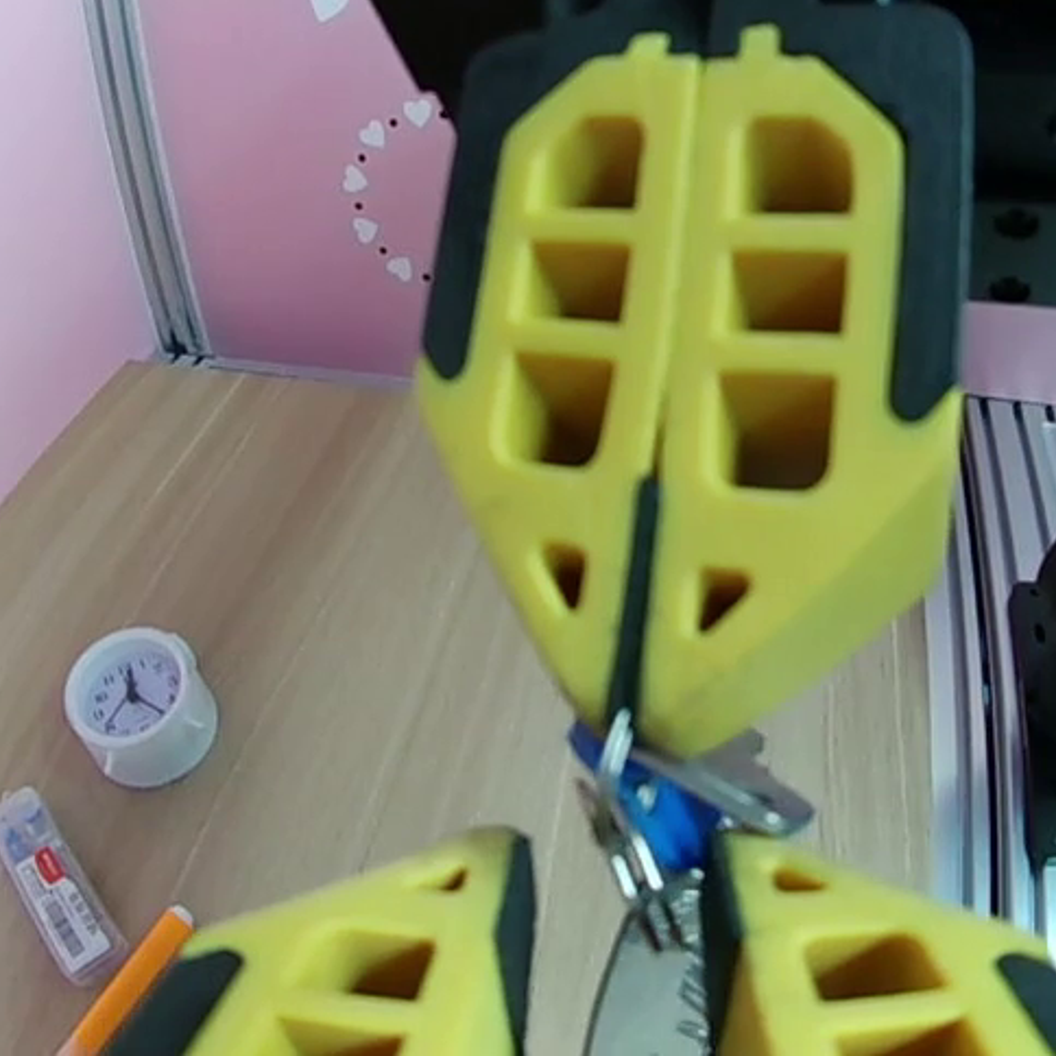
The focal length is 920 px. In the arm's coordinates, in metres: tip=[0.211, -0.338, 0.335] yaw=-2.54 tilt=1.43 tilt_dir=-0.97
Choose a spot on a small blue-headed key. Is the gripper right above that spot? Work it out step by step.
Small blue-headed key: pixel (655, 810)
Going straight down, the gripper lands at: (637, 860)
Error right in the picture ≈ 0.001 m
Error up in the picture ≈ -0.002 m
Picture right, in the arm's axes = (cos(yaw), sin(yaw)) = (cos(-2.54), sin(-2.54)) = (-0.824, -0.566)
Picture up, in the arm's axes = (-sin(yaw), cos(yaw)) = (0.566, -0.824)
Move = error right × picture right + error up × picture up = 0.001 × (-0.824, -0.566) + (-0.002) × (0.566, -0.824) = (-0.002, 0.001) m
Target = tip + move = (0.211, -0.338) + (-0.002, 0.001) = (0.209, -0.337) m
Distance to move = √((-0.002)² + 0.001²) = 0.002 m
Lined up (within 0.02 m)? 0.002 < 0.02, so yes
